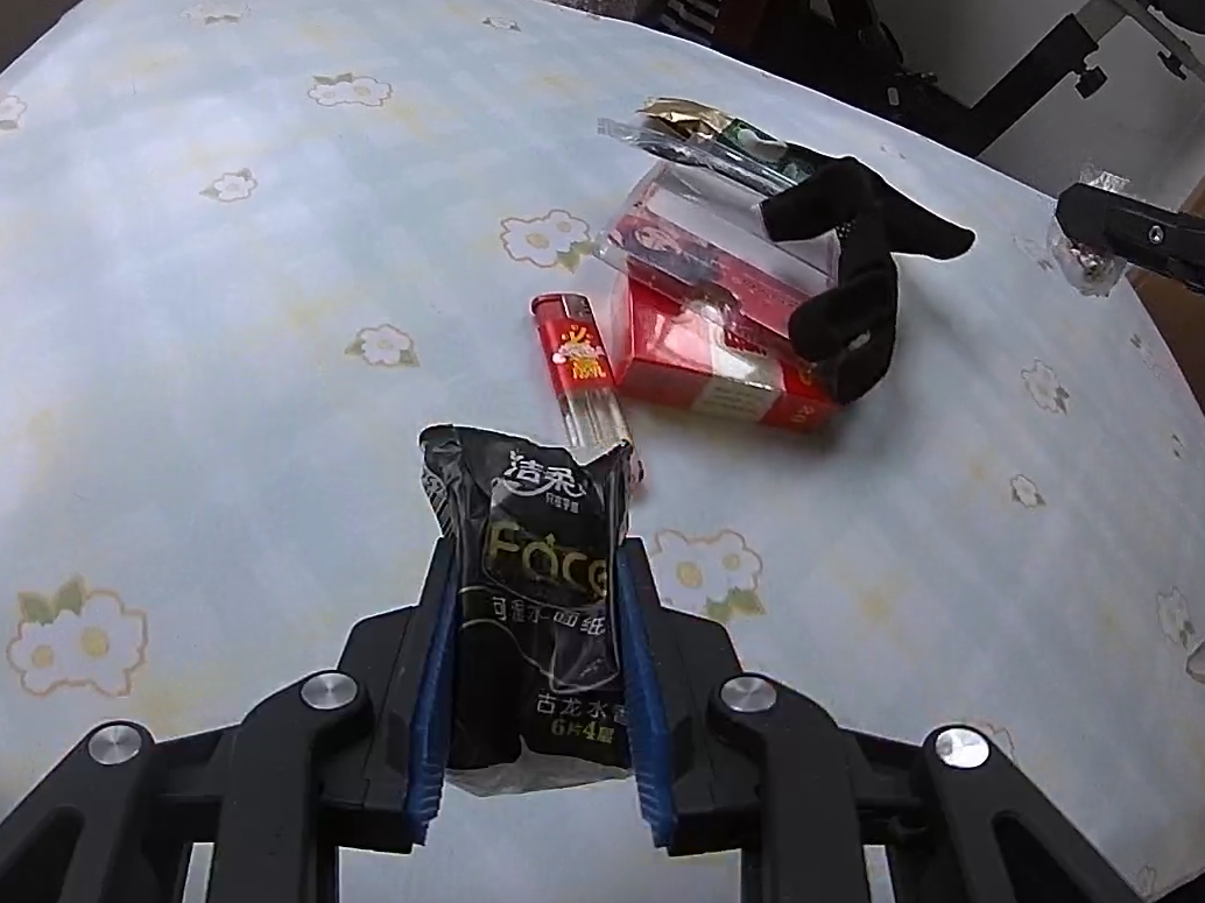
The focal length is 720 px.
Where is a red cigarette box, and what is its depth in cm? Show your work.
Pixel: (678, 352)
Endpoints: (711, 414), (734, 321)
Apparent size = √((734 − 711)² + (414 − 321)²) = 96 px
Physical size ≈ 3.7 cm
Distance from the camera = focal length × physical size ÷ apparent size = 720 × 3.7 ÷ 96 = 27.8 cm
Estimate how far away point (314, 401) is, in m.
0.236
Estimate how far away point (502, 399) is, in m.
0.255
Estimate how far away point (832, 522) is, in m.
0.253
